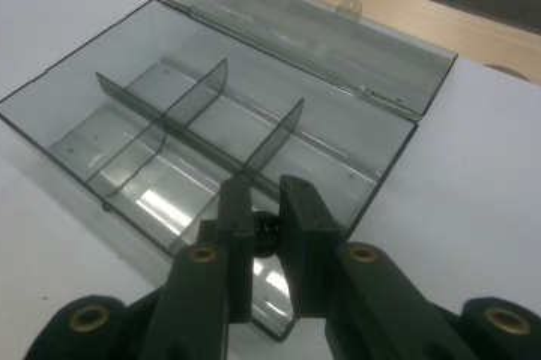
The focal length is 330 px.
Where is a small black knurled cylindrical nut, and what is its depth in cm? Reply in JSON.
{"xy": [265, 221], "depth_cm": 9.5}
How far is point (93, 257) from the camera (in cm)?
17.4
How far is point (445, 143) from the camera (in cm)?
20.8
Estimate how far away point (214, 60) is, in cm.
24.6
